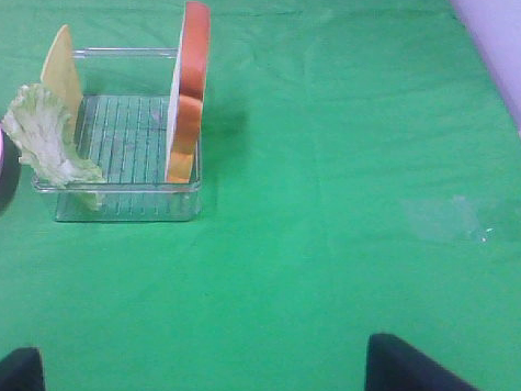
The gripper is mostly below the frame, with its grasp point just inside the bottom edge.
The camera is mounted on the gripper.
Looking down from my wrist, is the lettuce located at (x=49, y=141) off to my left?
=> yes
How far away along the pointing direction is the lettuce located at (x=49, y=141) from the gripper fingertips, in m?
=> 0.337
